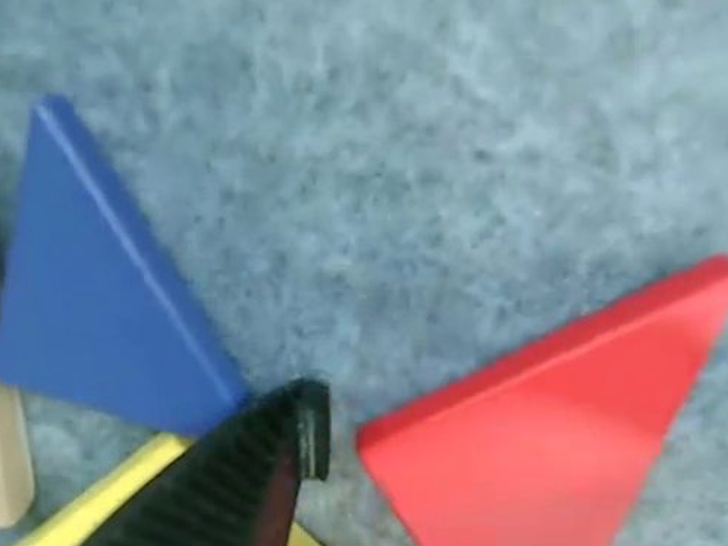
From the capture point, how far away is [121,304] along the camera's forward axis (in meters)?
0.103

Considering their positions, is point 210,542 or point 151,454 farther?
point 151,454

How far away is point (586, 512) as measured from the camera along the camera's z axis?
0.390ft

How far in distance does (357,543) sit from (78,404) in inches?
2.30

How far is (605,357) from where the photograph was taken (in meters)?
0.105

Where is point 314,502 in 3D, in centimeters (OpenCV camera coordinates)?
(-0.9, 4.4, 12.6)

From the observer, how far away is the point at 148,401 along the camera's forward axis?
0.359 feet

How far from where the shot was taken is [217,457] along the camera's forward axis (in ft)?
0.317

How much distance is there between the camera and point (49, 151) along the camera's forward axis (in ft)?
0.316

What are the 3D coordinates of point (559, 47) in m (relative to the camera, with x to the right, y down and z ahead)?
(0.028, -0.033, 0.096)

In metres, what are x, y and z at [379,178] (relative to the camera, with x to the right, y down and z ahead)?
(0.002, -0.015, 0.104)

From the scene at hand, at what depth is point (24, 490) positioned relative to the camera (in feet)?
0.400

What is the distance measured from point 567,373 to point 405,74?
54 mm

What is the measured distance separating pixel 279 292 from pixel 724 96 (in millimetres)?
75

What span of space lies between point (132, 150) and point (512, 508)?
3.49 inches

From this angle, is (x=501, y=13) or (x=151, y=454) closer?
(x=501, y=13)

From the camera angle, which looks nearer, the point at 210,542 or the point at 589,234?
the point at 210,542

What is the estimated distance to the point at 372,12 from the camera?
0.312ft

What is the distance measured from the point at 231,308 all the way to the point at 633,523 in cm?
8.5

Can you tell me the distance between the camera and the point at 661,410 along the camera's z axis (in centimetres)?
10.9

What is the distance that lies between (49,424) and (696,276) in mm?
114
